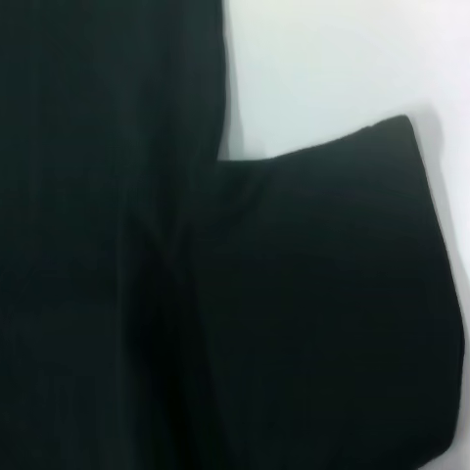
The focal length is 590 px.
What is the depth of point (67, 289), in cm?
29.8
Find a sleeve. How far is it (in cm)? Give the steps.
Location: (318, 350)
Edges: (173, 312), (455, 288)
Apparent size = √((455 - 173)² + (312 - 288)²) = 283 px
Physical size ≈ 11.0 cm
Distance from the camera = focal length × physical size / apparent size = 590 × 11.0 / 283 = 22.9 cm
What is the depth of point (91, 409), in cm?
27.4
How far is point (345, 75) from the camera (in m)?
0.23
